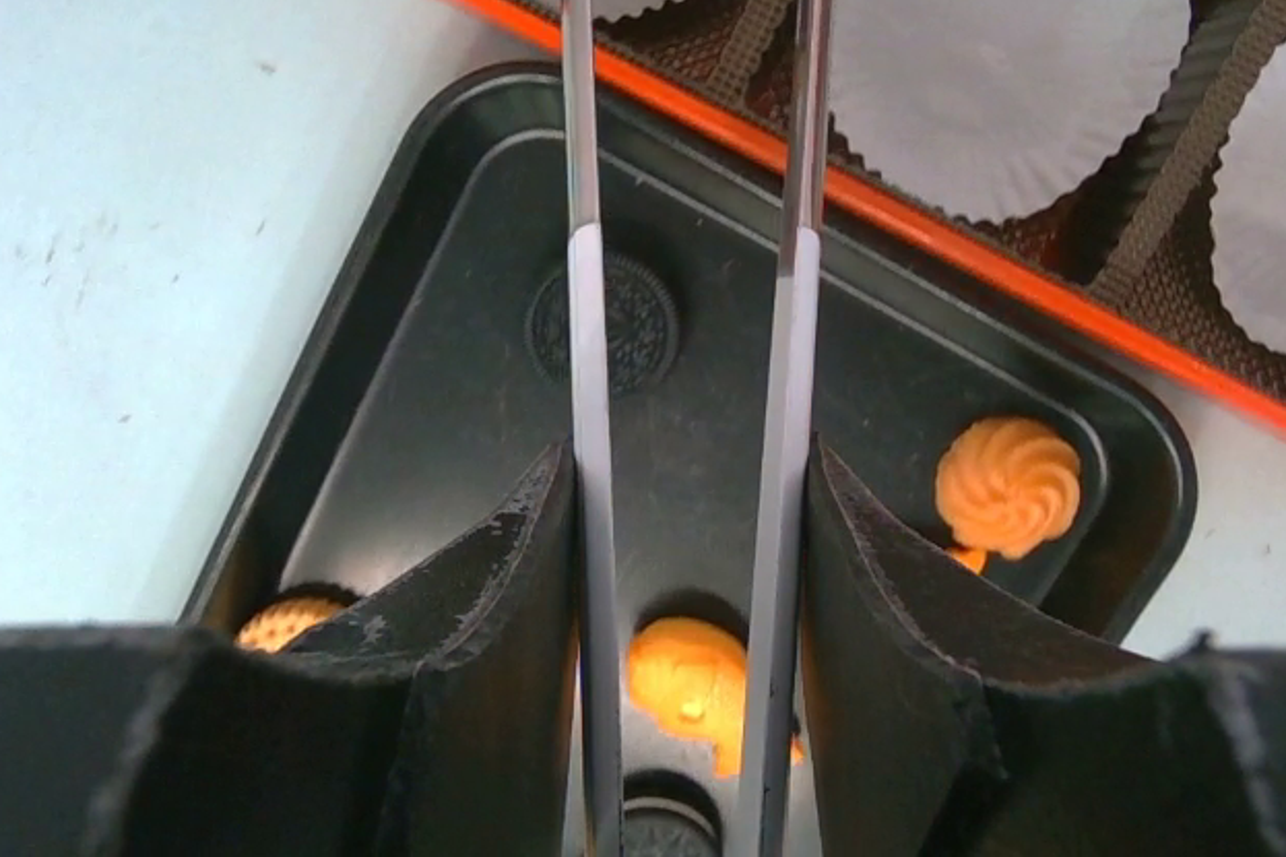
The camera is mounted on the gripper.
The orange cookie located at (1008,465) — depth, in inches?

10.0 in

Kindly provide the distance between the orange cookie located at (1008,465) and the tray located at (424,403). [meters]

0.174 m

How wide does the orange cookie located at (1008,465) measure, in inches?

1.6 in

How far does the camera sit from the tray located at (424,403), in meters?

0.271 m

